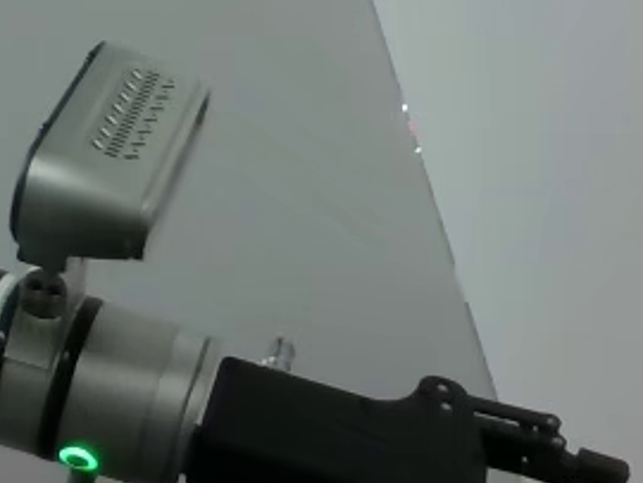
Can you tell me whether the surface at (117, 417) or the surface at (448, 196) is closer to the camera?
Should be the surface at (117, 417).

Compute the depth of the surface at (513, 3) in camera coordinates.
Roughly 0.816 m from the viewpoint.

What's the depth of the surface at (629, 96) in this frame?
It's roughly 0.753 m from the lens.

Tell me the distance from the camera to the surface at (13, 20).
Somewhere near 0.833 m.

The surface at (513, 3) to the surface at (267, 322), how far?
It comes to 0.228 m.

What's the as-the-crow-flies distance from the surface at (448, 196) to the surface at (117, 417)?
Just about 0.433 m.

